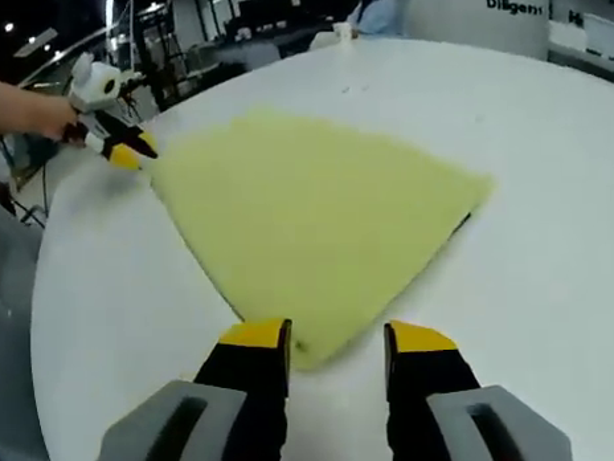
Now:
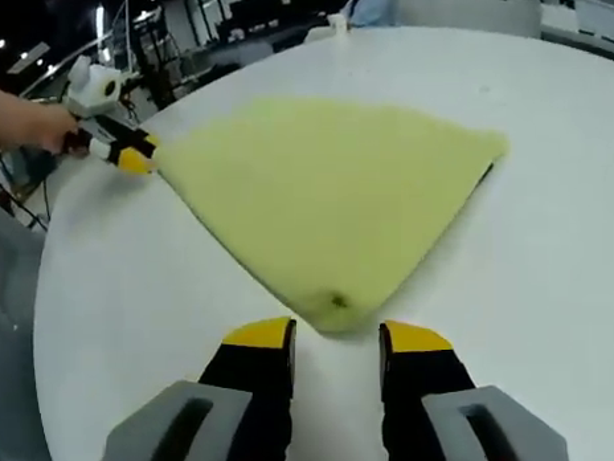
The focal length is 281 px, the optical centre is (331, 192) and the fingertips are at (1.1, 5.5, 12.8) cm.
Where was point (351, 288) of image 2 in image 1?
[315, 331]
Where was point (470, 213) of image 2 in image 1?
[449, 254]
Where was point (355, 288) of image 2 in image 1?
[319, 330]
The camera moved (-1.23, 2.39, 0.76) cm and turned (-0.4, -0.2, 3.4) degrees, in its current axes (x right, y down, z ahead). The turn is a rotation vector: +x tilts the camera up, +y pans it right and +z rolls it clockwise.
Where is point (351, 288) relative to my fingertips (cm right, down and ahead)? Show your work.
Match in image 1: (315, 331)
Lens distortion: too large to triangulate
Depth by eye ≈ 13.6 cm
Right of the camera ≈ 1.0 cm
Down from the camera ≈ 4.8 cm
Offset = (right, down, depth) - fingertips = (1.0, 4.8, 13.6) - (1.1, 5.5, 12.8) = (-0.1, -0.7, 0.8) cm
Is that point where the fingertips would close? maybe
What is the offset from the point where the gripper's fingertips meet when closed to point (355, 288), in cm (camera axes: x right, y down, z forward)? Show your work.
Match in image 1: (319, 330)
Lens distortion: too large to triangulate
Depth by eye ≈ 13.6 cm
Right of the camera ≈ 1.2 cm
Down from the camera ≈ 4.8 cm
Offset = (right, down, depth) - fingertips = (1.2, 4.8, 13.6) - (1.1, 5.5, 12.8) = (0.1, -0.7, 0.8) cm
Is that point where the fingertips would close? maybe
